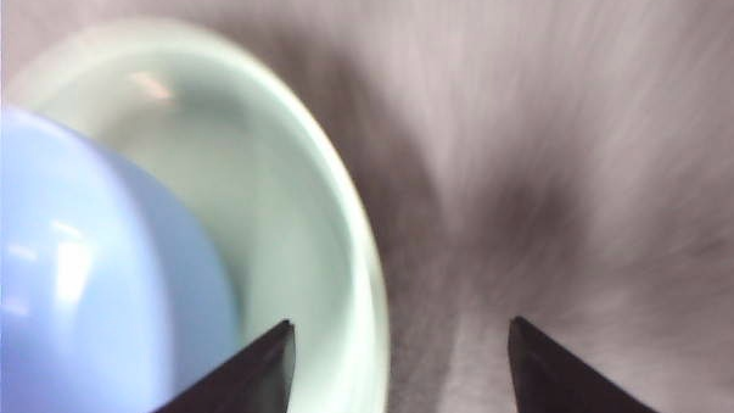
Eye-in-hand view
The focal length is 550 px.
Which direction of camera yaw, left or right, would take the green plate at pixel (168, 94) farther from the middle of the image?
right
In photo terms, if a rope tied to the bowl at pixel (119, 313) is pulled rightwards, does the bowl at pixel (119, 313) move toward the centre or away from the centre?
toward the centre
